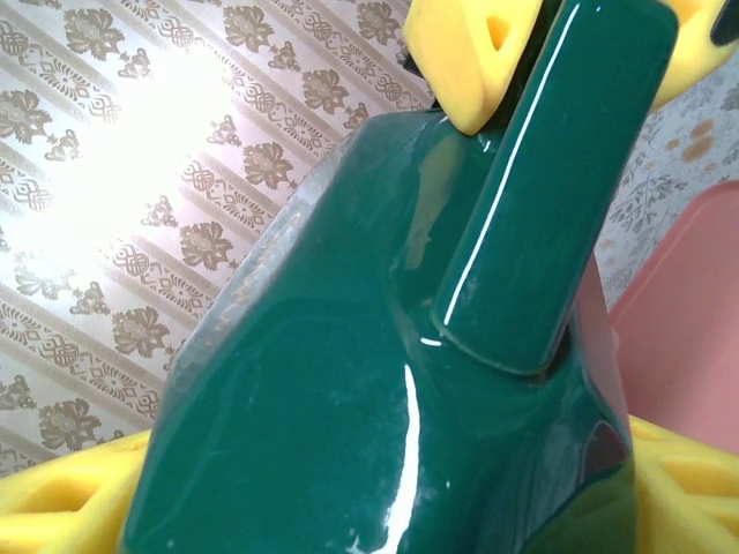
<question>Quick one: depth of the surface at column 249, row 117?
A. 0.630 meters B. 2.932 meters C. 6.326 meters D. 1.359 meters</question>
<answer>A</answer>
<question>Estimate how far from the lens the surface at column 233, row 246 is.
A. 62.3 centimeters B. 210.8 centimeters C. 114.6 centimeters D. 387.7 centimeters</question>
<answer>A</answer>
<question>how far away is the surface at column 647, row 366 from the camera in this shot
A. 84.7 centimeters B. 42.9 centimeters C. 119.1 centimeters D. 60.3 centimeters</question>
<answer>B</answer>
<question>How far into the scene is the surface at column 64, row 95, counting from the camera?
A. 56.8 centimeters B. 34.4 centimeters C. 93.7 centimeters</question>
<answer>A</answer>
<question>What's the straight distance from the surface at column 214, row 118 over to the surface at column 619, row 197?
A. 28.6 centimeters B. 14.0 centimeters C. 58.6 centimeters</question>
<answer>C</answer>
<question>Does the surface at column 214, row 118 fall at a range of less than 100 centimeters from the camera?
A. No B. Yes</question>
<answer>B</answer>
